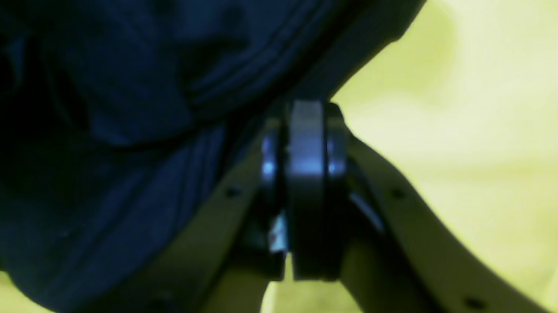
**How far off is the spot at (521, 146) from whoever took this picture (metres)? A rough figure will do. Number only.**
0.18

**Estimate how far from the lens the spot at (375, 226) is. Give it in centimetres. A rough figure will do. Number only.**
8

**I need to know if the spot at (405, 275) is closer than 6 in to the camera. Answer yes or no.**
Yes

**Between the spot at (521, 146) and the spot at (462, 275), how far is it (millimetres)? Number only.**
141

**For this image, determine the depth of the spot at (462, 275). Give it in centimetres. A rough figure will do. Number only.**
6

